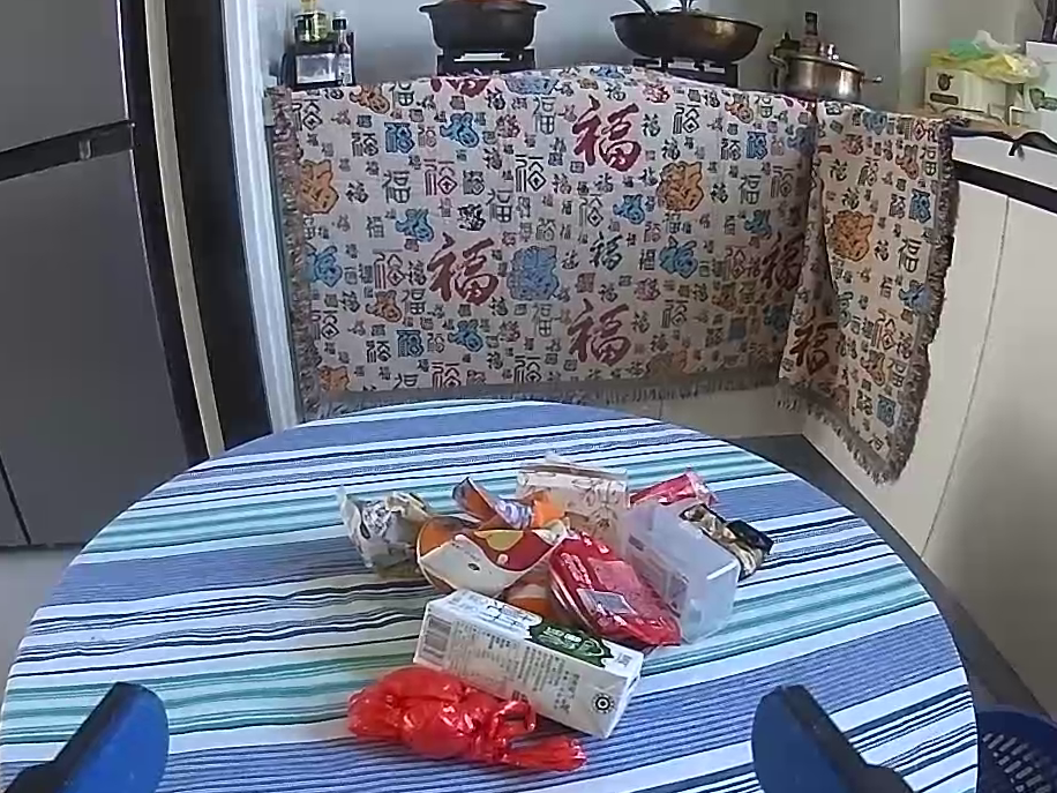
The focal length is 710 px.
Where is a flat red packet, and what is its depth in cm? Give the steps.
Location: (607, 590)
Endpoints: (555, 547), (656, 648)
Span in the image = √((656 - 555)² + (648 - 547)²) = 143 px
Actual span ≈ 8.4 cm
Distance from the camera = focal length × actual span / span in the image = 710 × 8.4 / 143 = 41.7 cm
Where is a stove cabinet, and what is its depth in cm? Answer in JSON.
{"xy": [540, 232], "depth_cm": 112.0}
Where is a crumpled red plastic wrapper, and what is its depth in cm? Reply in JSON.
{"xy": [459, 715], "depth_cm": 34.9}
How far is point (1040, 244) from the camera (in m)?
0.65
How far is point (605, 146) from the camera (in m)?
1.05
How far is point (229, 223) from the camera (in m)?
1.02
